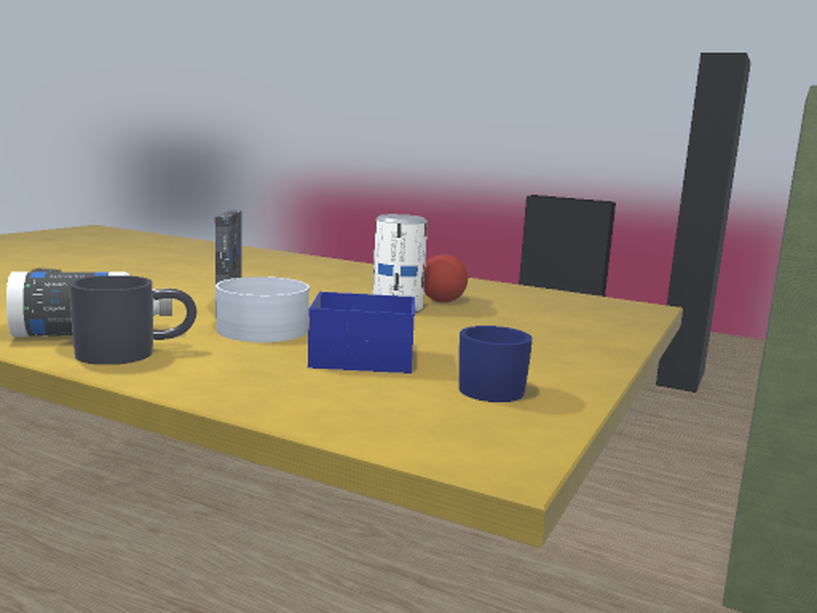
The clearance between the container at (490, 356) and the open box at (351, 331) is 51 mm.
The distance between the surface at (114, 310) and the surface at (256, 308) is 149 mm.
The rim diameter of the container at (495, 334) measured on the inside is 55 mm.
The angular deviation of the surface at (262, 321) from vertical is 1 degree.
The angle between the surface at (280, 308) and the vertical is 0 degrees.
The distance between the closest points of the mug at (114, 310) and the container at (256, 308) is 49 mm.
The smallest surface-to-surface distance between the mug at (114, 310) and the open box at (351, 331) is 118 mm.
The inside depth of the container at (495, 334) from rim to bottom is 51 mm.
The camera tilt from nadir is 77 degrees.
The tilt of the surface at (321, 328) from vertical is 0 degrees.
